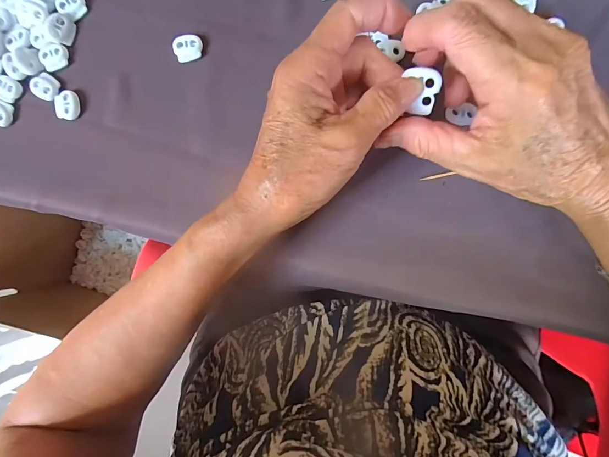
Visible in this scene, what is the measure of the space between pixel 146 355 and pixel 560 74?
26.8 centimetres

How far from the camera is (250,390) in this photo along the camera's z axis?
0.260 m

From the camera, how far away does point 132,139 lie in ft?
0.907

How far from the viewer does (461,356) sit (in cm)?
27.4

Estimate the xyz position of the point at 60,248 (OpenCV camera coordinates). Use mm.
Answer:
(-515, 42, 728)

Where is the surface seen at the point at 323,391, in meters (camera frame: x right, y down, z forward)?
(0.013, 0.112, 0.242)

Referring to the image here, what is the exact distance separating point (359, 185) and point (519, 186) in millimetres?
101

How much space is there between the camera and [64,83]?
10.81 inches

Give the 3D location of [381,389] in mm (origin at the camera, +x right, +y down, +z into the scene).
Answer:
(52, 108, 238)

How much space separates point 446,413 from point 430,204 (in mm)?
141

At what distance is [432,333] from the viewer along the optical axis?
279mm

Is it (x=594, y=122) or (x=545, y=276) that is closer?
(x=594, y=122)

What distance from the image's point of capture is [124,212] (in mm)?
275

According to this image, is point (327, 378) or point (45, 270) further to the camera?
point (45, 270)

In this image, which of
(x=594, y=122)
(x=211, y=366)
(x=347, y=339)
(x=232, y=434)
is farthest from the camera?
(x=211, y=366)

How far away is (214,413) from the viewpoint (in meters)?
0.273

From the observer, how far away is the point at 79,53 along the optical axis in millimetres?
275

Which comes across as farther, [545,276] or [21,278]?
[21,278]

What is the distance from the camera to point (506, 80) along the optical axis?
15.9cm

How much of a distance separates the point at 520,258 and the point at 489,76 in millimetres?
145

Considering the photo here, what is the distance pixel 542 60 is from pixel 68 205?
0.321m

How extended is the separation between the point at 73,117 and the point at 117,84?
4.3cm

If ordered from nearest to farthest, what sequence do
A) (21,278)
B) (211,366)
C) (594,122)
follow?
(594,122), (211,366), (21,278)
